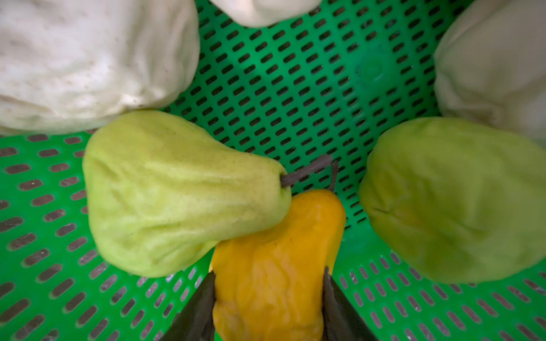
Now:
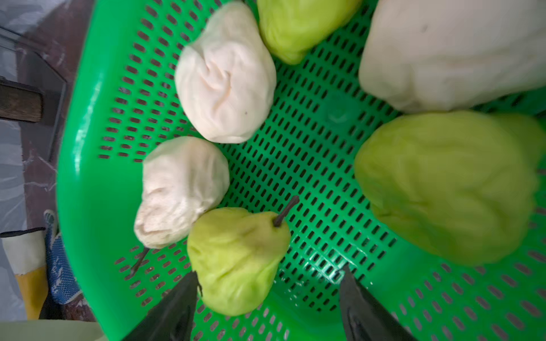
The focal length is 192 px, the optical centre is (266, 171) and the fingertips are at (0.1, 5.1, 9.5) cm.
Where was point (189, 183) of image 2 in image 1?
[130, 34]
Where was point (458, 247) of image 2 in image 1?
[463, 275]
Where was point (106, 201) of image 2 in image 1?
out of view
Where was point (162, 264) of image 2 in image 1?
[6, 167]
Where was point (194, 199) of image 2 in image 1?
[130, 75]
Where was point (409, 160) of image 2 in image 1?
[491, 179]
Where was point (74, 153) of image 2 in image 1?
out of view
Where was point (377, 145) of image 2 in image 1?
[441, 140]
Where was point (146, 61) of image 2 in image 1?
out of view
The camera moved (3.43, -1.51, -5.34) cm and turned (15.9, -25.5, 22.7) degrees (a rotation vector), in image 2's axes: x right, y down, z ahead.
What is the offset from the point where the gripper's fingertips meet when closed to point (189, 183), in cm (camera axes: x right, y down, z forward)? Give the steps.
Same point in image 1: (130, 34)
Lens distortion: small, but non-square pixels can throw off triangulation
Depth by eye ≈ 14.2 cm
Right of the camera = (x - centre x) · depth / focal length = (189 - 266) · 14.2 / 192 = -5.7 cm
Down from the camera = (y - centre y) · depth / focal length = (183 - 171) · 14.2 / 192 = 0.9 cm
From the fingertips = (right, down, depth) - fingertips = (-5.7, 0.9, 14.2) - (0.1, 5.1, 9.5) = (-5.8, -4.2, 4.7) cm
Between the fingers? no
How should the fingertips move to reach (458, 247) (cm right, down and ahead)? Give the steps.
Same point in image 1: (463, 275)
Lens distortion: small
With the camera's turn undone = (463, 275) rotated by (-15.9, 25.5, -22.7) degrees = (1181, 303)
Shift in x = 1181 - 458 = 723 px
Pixels from centre = 1181 - 266 = 915 px
Depth = (focal length · move right - pixels from centre · move ahead) / shift = (192 · 3.43 - 915 · (-5.34)) / 723 = (658.56 - (-4886.1)) / 723 = 5544.66 / 723 = 7.7 cm
Right of the camera = (x - centre x) · depth / focal length = (458 - 266) · 7.7 / 192 = 7.7 cm
Down from the camera = (y - centre y) · depth / focal length = (247 - 171) · 7.7 / 192 = 3.0 cm
From the fingertips = (right, down, depth) - fingertips = (7.7, 3.0, 7.7) - (0.1, 5.1, 9.5) = (7.6, -2.1, -1.8) cm
Between the fingers? no
